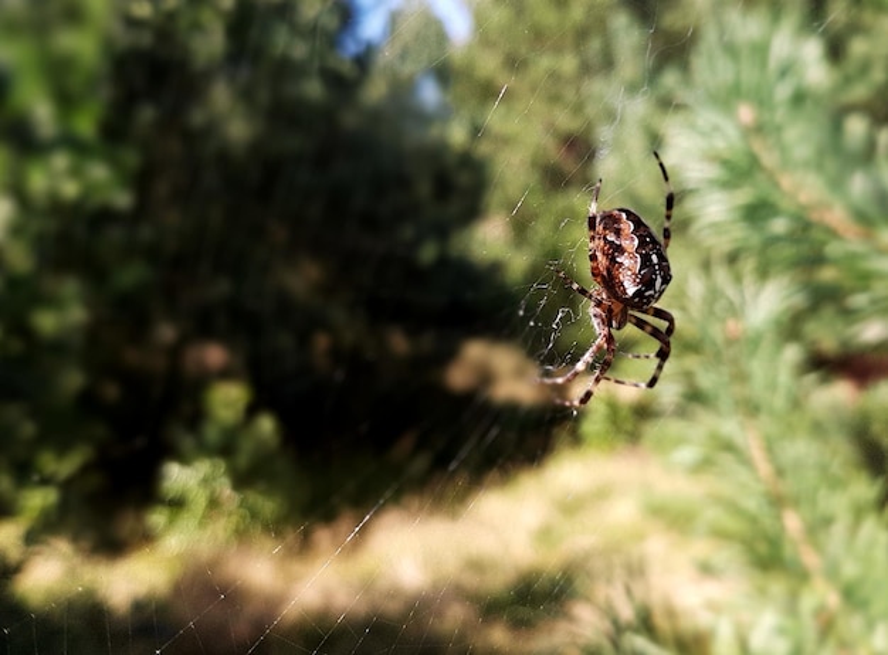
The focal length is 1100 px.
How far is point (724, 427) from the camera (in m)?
0.10
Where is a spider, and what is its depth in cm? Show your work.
Pixel: (622, 288)
Edges: (587, 401), (656, 152)
Apparent span = √((656 − 587)² + (401 − 152)²) = 258 px
True span ≈ 3.1 cm
Distance = focal length × true span ÷ apparent span = 1100 × 3.1 ÷ 258 = 13.2 cm
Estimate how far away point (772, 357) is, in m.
0.10
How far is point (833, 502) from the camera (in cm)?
9.3
